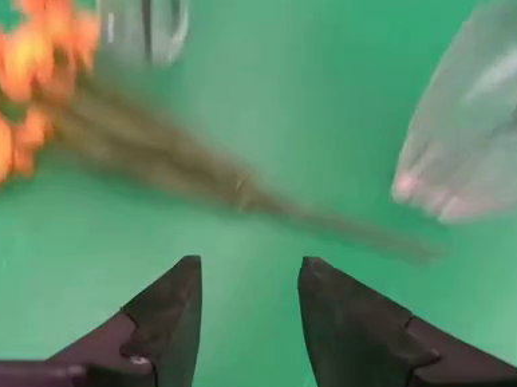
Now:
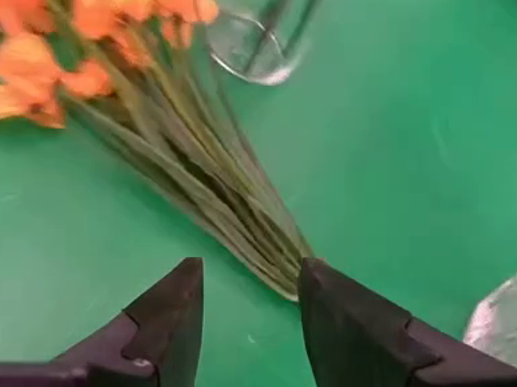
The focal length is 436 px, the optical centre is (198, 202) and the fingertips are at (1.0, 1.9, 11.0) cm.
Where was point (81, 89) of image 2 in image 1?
[33, 138]
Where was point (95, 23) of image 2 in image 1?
[22, 85]
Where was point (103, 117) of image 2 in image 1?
[62, 154]
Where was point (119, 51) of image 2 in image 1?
[48, 97]
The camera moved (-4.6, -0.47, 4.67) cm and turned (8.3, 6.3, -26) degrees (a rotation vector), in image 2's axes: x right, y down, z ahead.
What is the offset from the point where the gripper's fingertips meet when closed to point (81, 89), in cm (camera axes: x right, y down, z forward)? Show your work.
Match in image 1: (33, 138)
Lens distortion: small
Corrected for the turn = (33, 138) rotated by (-8.3, -6.3, 26) degrees = (14, 120)
Disparity in x = 14 - 81 = -67 px
Pixels from centre = 14 - 198 = -184 px
Depth = (focal length * move right - pixels from centre * move ahead) / disparity = (436 * (-4.6) - (-184) * 4.67) / (-67) = (-2005.6 - (-859.28)) / (-67) = -1146.32 / (-67) = 17.1 cm
Right of the camera = (x - centre x) * depth / focal length = (81 - 198) * 17.1 / 436 = -4.6 cm
Down from the camera = (y - centre y) * depth / focal length = (89 - 202) * 17.1 / 436 = -4.4 cm
From the fingertips = (right, down, depth) - fingertips = (-4.6, -4.4, 17.1) - (1.0, 1.9, 11.0) = (-5.6, -6.3, 6.1) cm
Is that point where the fingertips would close? no
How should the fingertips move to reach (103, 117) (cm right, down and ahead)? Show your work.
Match in image 1: (62, 154)
Lens distortion: small
Corrected for the turn = (62, 154) rotated by (-8.3, -6.3, 26) degrees = (34, 148)
Disparity in x = 34 - 103 = -69 px
Pixels from centre = 34 - 198 = -164 px
Depth = (focal length * move right - pixels from centre * move ahead) / disparity = (436 * (-4.6) - (-164) * 4.67) / (-69) = (-2005.6 - (-765.88)) / (-69) = -1239.72 / (-69) = 18.0 cm
Right of the camera = (x - centre x) * depth / focal length = (103 - 198) * 18.0 / 436 = -3.9 cm
Down from the camera = (y - centre y) * depth / focal length = (117 - 202) * 18.0 / 436 = -3.5 cm
From the fingertips = (right, down, depth) - fingertips = (-3.9, -3.5, 18.0) - (1.0, 1.9, 11.0) = (-4.9, -5.4, 7.0) cm
Is that point where the fingertips would close? no
